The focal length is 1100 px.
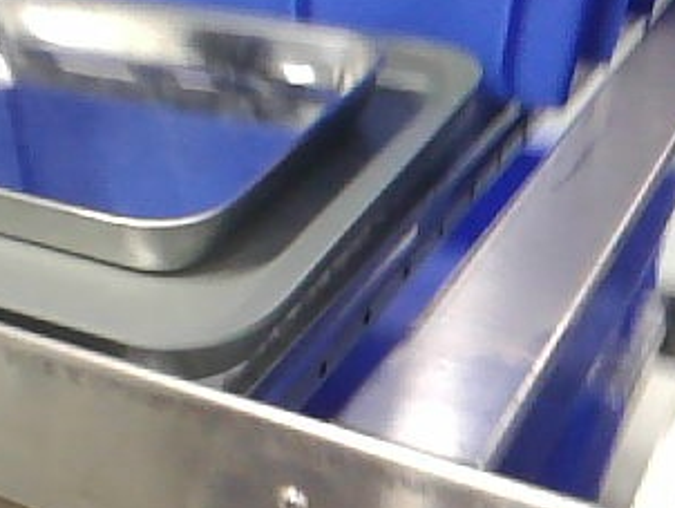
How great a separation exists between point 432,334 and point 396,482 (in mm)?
55

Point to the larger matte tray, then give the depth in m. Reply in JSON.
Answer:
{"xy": [390, 175], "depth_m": 0.393}

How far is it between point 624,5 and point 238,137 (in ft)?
0.56

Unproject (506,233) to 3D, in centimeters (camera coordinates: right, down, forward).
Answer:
(5.1, -0.6, 34.0)

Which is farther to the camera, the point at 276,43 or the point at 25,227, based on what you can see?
the point at 276,43

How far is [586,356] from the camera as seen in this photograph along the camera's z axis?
1.034ft

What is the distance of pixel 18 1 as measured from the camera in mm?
542

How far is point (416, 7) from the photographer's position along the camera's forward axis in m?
0.49

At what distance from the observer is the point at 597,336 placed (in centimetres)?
32.3

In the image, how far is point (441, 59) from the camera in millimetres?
464

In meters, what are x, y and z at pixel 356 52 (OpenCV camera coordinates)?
(0.008, -0.084, 0.471)

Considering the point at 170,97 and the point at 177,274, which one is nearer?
the point at 177,274

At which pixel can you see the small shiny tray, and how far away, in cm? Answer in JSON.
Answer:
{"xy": [50, 108], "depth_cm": 49.2}

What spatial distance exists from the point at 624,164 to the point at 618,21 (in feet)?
0.41

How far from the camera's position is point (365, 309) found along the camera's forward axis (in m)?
0.37

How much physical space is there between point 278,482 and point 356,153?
17.4 cm

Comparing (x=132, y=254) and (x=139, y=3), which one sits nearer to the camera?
(x=132, y=254)

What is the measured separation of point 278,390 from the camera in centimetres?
31.9

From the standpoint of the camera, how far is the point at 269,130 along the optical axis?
45.6 centimetres
